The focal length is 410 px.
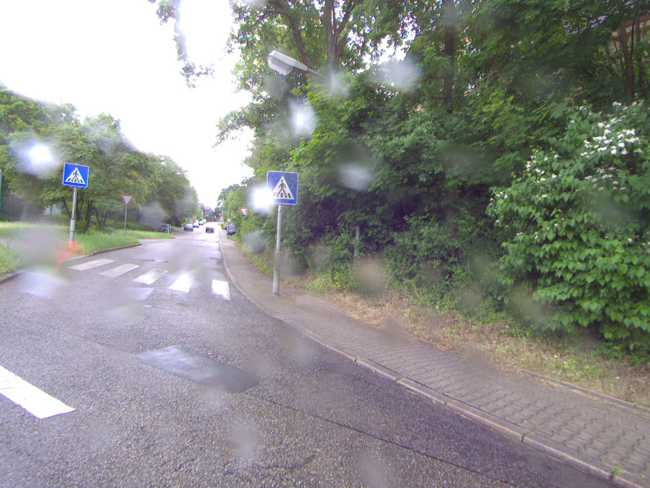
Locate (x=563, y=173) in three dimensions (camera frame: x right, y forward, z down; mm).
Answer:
(3377, 5858, -969)

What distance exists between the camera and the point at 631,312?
5.41 metres

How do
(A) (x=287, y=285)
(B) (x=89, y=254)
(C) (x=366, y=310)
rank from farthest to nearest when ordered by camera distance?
(B) (x=89, y=254) → (A) (x=287, y=285) → (C) (x=366, y=310)

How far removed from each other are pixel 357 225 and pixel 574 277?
227 inches

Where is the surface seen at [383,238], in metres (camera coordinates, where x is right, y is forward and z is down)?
(1.56, 10.91, -0.14)

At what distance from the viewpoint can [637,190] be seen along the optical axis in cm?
521

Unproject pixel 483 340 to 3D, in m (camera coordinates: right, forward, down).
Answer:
(2.66, 6.88, 1.56)

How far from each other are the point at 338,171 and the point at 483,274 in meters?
3.98

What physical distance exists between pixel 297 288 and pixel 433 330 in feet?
18.3

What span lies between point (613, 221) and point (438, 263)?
3478mm

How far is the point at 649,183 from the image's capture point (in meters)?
5.04

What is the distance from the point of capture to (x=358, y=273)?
10604 mm

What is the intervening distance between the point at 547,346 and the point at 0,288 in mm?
9667

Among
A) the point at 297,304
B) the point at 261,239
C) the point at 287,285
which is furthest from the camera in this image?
the point at 261,239

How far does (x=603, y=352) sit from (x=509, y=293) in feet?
5.81

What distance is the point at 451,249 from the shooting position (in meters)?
8.57

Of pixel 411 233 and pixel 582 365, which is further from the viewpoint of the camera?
pixel 411 233

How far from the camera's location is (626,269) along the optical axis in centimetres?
504

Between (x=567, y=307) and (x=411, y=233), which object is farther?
(x=411, y=233)

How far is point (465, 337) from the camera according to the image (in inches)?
277

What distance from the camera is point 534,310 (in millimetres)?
6642

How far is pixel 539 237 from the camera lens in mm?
6242
